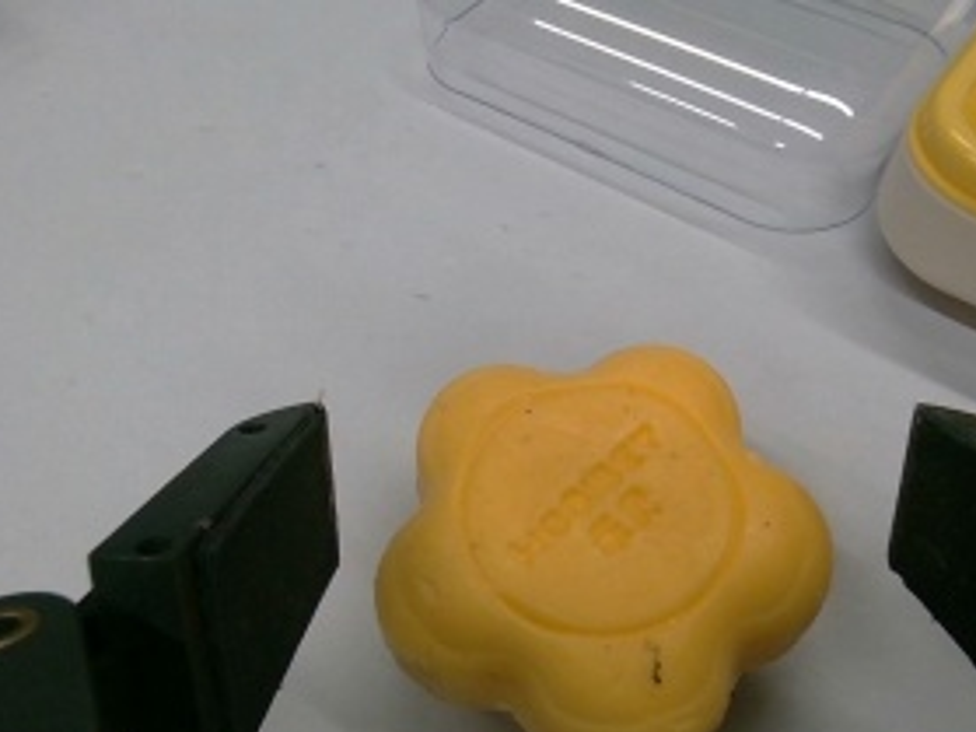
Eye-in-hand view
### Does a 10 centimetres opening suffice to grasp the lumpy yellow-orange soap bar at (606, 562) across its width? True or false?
true

